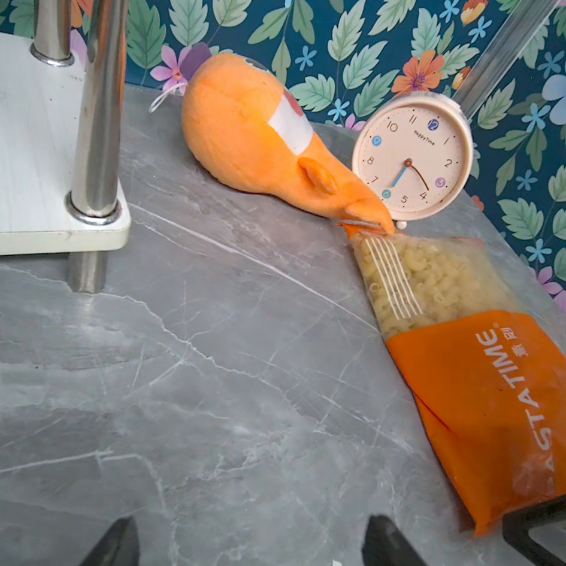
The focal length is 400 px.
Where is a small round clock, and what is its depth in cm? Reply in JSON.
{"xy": [412, 160], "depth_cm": 44.1}
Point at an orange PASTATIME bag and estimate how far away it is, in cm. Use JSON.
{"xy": [524, 442], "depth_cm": 28.7}
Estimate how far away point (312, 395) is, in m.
0.298
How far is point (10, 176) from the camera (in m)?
0.228
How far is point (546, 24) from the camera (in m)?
0.572
